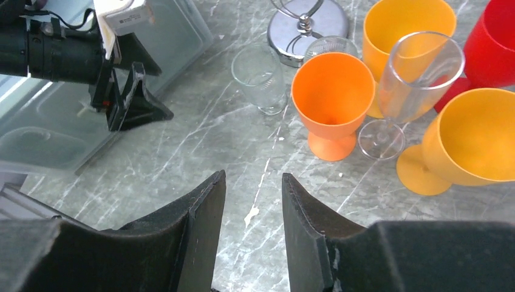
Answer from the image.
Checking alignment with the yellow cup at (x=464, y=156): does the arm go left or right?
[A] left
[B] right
[B] right
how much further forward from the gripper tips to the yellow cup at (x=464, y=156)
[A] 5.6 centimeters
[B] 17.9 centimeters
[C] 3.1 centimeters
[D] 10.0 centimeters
[D] 10.0 centimeters
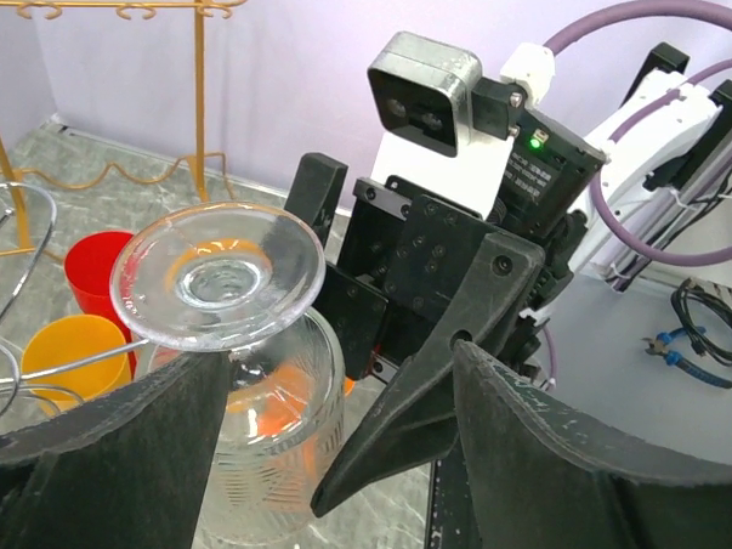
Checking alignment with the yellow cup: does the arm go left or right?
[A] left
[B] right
[A] left
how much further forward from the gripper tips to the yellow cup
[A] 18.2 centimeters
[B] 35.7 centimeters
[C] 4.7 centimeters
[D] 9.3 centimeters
[A] 18.2 centimeters
